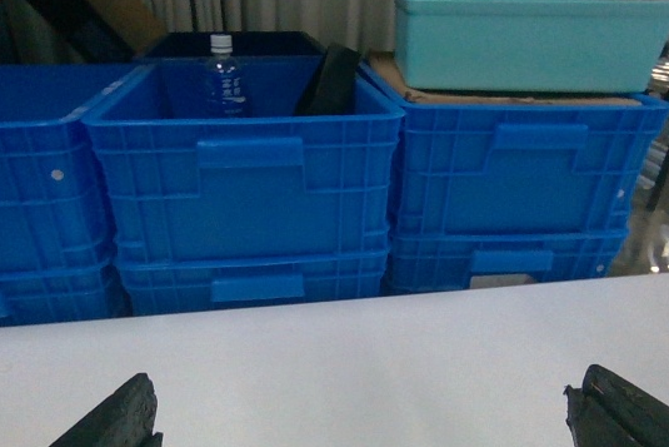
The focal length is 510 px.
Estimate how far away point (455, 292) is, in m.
0.60
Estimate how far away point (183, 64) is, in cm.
81.4
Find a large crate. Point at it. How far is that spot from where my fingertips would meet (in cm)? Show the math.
Where the fingertips would meet: pixel (366, 393), depth ≈ 10.0 cm
Large crate: pixel (269, 184), depth ≈ 52.3 cm
Ahead = object depth - fingertip depth = 52.3 - 10.0 = 42.3 cm
Right of the fingertips ≈ -6.4 cm
Down from the fingertips ≈ -12.0 cm
Straight-line distance = √(ahead² + right² + down²) = √(42.3² + (-6.4)² + (-12.0)²) = 44.4 cm
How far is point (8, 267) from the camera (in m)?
0.53
